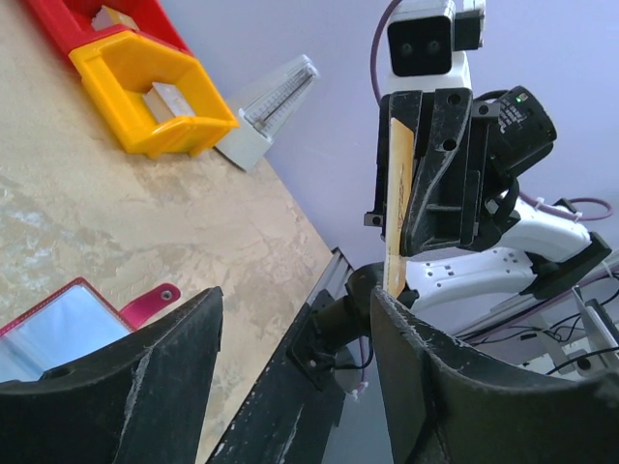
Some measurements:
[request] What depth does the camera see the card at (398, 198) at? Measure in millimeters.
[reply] roughly 190 mm
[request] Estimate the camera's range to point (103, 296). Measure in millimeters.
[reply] roughly 300 mm
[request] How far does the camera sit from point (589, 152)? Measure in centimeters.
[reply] roughly 67.4 cm
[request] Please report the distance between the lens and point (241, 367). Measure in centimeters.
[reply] roughly 39.6 cm
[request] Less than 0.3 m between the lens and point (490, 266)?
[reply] no
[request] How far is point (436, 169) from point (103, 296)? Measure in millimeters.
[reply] roughly 269 mm
